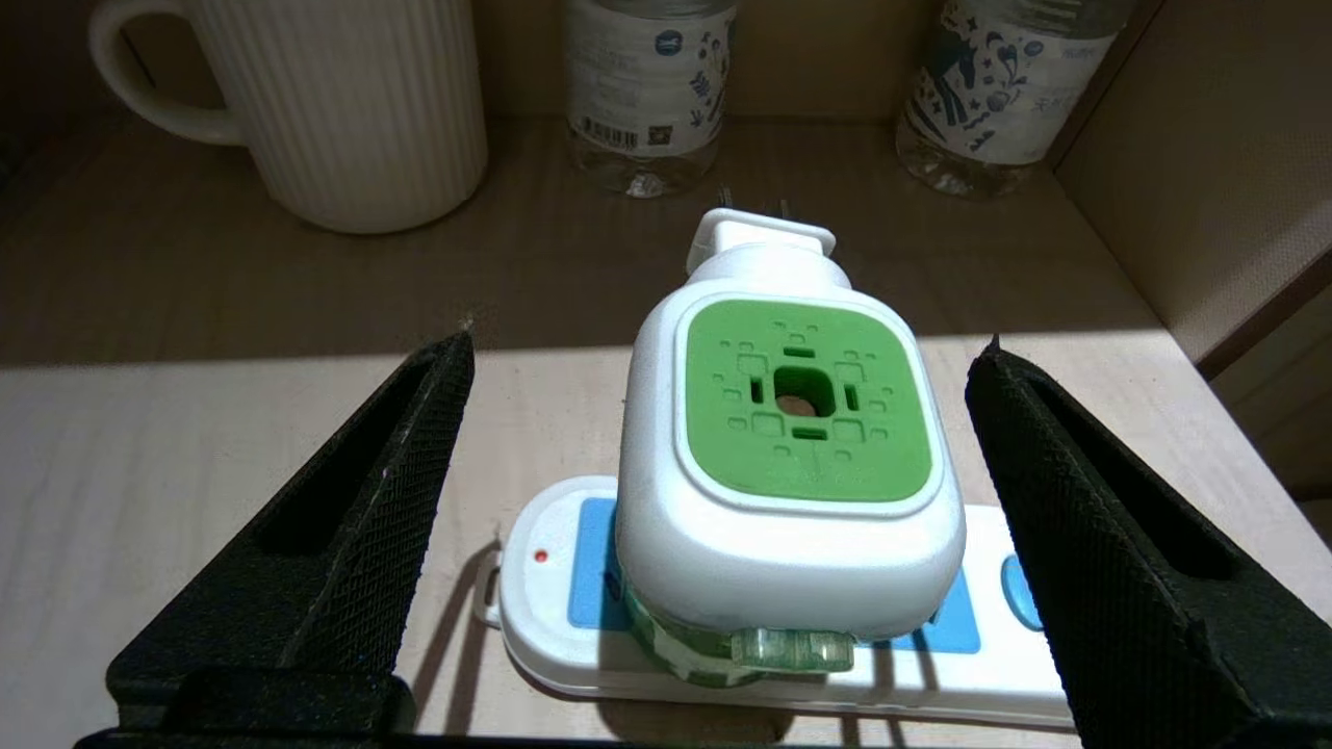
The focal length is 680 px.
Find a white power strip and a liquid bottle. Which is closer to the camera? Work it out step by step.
White power strip: pixel (964, 669), depth ≈ 15.9 cm
Liquid bottle: pixel (645, 45), depth ≈ 23.8 cm
Compare the depths: 15.9 < 23.8
Answer: white power strip
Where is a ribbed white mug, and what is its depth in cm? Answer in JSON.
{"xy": [349, 81], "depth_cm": 22.1}
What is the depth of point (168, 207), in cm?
26.7
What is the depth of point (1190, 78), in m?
0.26
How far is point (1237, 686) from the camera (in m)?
0.06
